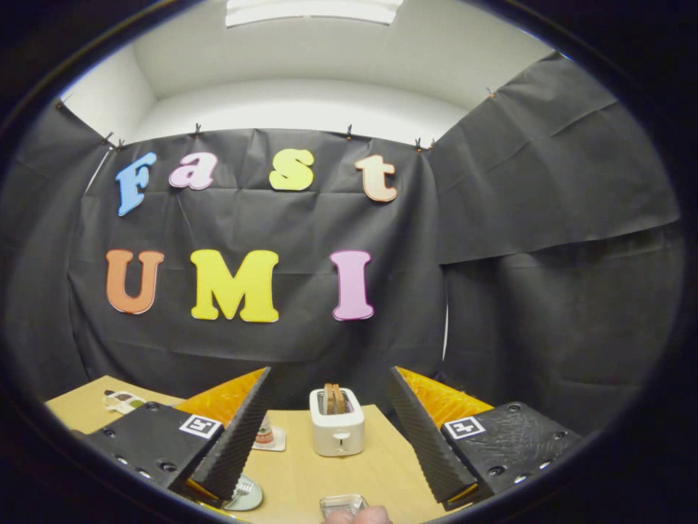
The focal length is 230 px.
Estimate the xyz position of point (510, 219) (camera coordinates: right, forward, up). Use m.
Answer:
(0.503, 0.586, 0.153)

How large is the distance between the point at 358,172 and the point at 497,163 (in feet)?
2.189

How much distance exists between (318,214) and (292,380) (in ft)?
2.547

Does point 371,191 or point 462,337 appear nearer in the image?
point 462,337

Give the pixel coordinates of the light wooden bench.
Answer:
(307, 473)

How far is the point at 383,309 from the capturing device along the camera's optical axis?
3.022ft

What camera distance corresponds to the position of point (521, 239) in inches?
21.42

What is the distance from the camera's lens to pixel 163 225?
2.492 feet

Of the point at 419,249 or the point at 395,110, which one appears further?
the point at 395,110

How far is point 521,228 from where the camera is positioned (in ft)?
1.777

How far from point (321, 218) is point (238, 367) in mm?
761

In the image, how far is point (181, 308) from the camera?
71.7cm

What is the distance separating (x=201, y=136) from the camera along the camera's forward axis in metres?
0.887

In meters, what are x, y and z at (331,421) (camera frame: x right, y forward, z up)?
(-0.033, 0.397, -0.401)

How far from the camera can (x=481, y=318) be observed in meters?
0.700

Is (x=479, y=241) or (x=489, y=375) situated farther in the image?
(x=479, y=241)

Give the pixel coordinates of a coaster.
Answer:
(277,445)

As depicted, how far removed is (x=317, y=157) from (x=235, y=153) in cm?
40.6

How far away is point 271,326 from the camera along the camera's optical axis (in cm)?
80.3
